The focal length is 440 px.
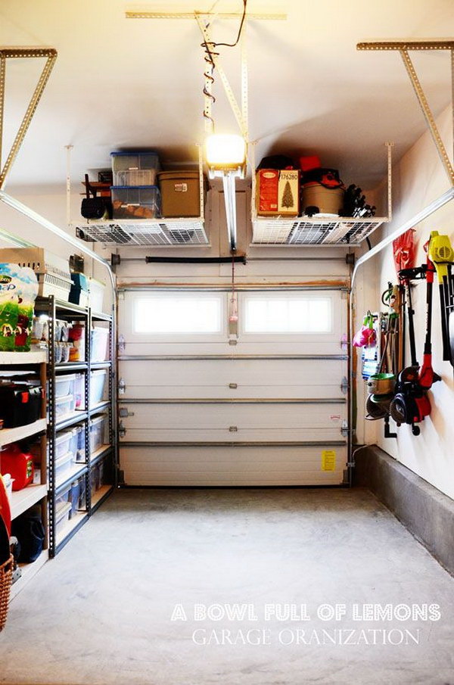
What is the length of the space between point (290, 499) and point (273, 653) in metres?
2.42

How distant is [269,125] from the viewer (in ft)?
12.2

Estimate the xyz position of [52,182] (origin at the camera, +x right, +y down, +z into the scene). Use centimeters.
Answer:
(-197, -180, 495)

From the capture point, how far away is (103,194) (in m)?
4.38

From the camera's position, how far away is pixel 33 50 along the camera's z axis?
269 cm

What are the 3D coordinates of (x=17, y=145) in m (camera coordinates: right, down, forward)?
(-1.21, -1.13, 2.52)

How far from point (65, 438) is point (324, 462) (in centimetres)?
287

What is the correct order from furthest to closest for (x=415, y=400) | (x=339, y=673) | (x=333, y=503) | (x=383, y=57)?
(x=333, y=503), (x=415, y=400), (x=383, y=57), (x=339, y=673)

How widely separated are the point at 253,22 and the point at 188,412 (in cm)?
370

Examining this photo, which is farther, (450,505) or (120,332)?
(120,332)

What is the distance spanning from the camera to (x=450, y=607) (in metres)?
2.61

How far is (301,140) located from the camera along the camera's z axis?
13.1ft

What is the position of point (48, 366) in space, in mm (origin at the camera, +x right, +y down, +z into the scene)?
(-1352, 184, 3318)

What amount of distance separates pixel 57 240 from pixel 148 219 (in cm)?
169

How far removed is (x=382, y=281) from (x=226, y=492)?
2.93 metres

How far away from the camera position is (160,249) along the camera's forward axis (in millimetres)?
5090

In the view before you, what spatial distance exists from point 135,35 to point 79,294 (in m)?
2.10

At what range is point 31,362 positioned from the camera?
302 cm

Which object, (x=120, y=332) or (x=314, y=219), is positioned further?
(x=120, y=332)

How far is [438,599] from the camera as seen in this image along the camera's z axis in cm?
269

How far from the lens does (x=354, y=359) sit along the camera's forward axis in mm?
5109

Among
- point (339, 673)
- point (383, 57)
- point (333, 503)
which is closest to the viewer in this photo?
point (339, 673)

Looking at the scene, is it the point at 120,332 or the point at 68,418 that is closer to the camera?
the point at 68,418
